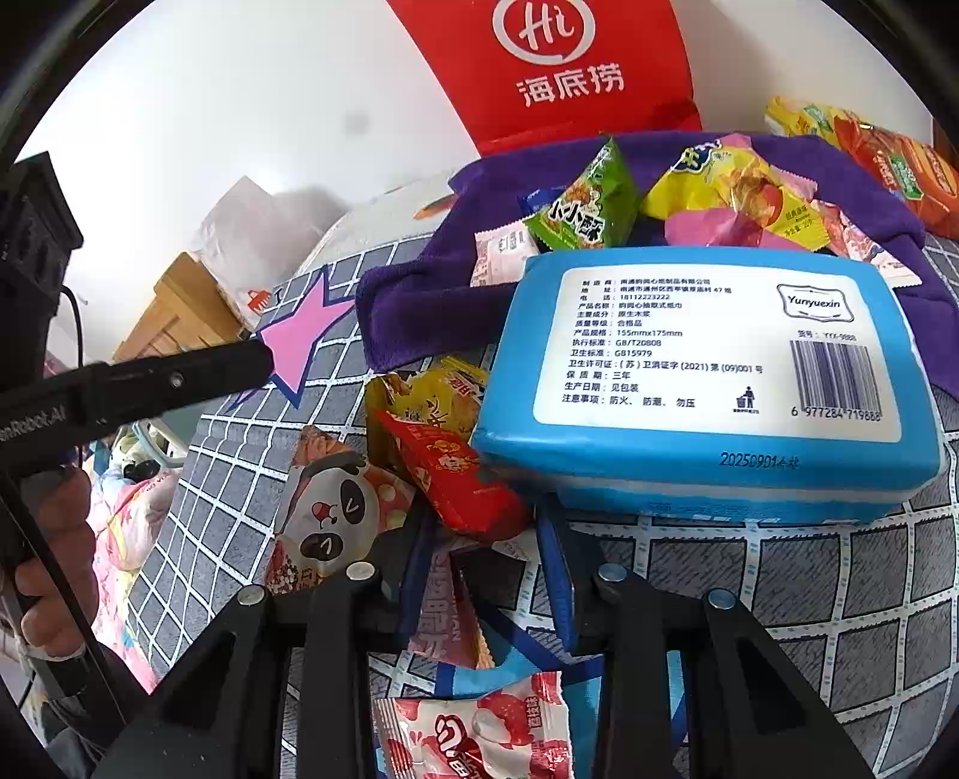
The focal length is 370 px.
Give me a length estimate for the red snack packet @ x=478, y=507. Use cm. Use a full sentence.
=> The actual length of the red snack packet @ x=478, y=507 is close to 5.6 centimetres.
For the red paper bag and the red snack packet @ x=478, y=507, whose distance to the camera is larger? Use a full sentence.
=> When the red paper bag and the red snack packet @ x=478, y=507 are compared by camera distance, the farther is the red paper bag.
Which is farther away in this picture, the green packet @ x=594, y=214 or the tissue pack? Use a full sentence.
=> Given the green packet @ x=594, y=214 and the tissue pack, the farther one from the lens is the green packet.
